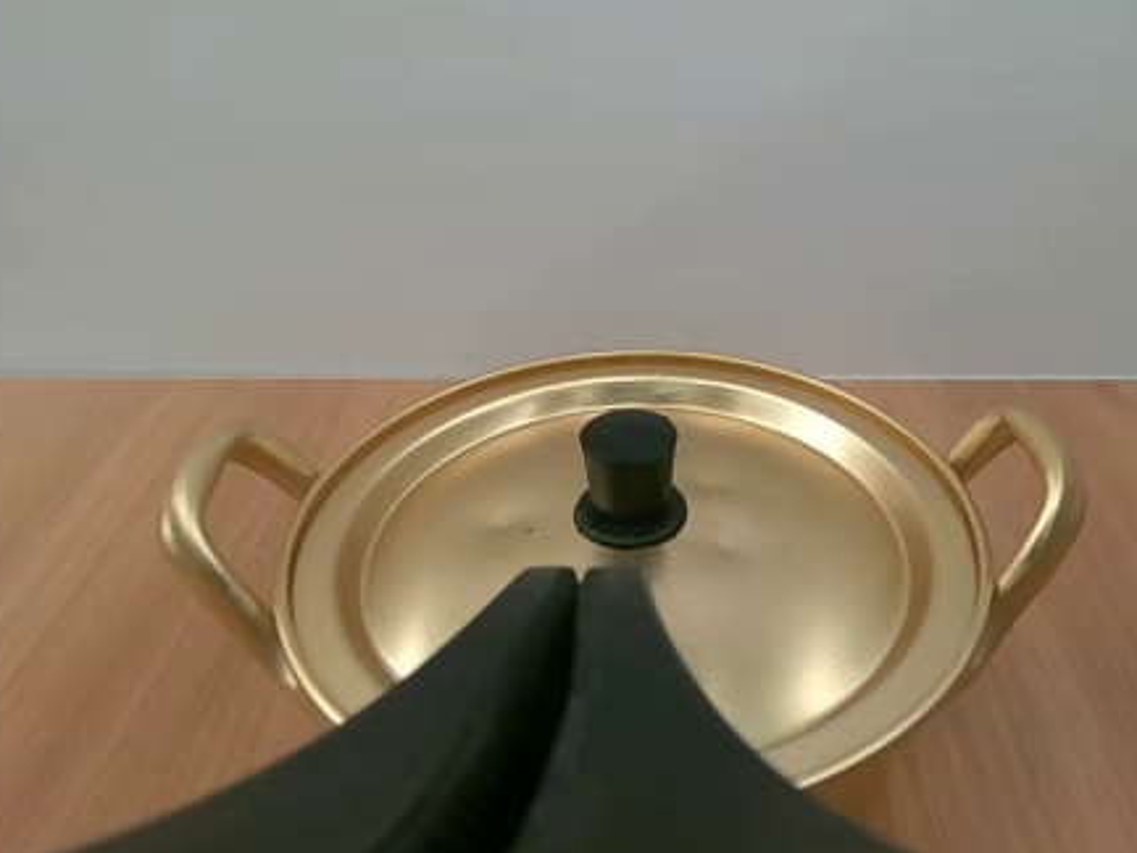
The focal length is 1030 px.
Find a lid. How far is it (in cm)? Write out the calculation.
Location: (783, 551)
Edges: (304, 506), (986, 602)
Size in the image = sqrt((986 - 304)^2 + (602 - 506)^2) = 689 px
Actual size ≈ 16.6 cm
Distance from the camera = focal length * actual size / size in the image = 1030 * 16.6 / 689 = 24.8 cm
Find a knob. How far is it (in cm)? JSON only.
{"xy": [627, 480], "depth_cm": 23.3}
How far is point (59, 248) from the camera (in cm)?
40.9
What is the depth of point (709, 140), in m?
0.397
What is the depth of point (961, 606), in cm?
22.9
